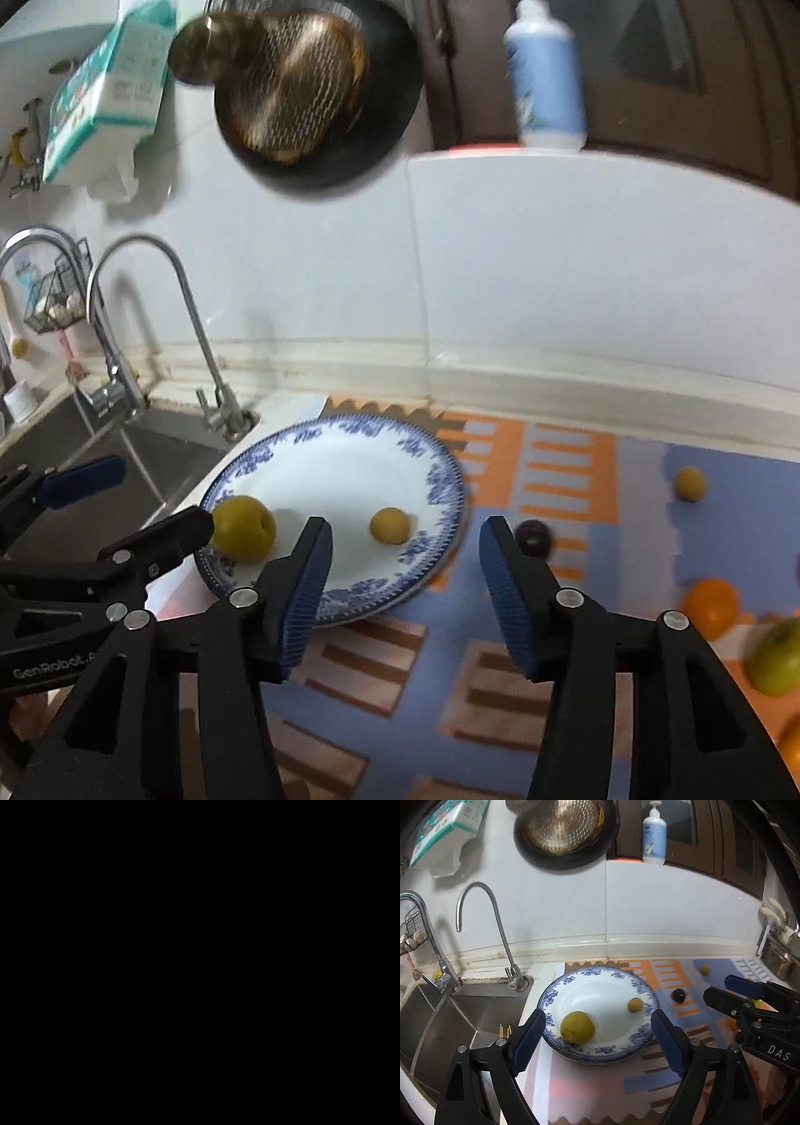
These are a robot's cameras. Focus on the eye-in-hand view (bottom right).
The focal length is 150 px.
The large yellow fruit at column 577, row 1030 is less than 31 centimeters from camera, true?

Yes

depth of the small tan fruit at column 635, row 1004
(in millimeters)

Approx. 253 millimeters

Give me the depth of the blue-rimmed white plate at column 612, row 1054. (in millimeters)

Approx. 189 millimeters

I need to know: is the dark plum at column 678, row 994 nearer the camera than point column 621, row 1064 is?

No

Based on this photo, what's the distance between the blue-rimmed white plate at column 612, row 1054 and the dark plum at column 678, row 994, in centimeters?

Approx. 17 centimeters

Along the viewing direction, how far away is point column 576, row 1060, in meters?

Approx. 0.18 meters

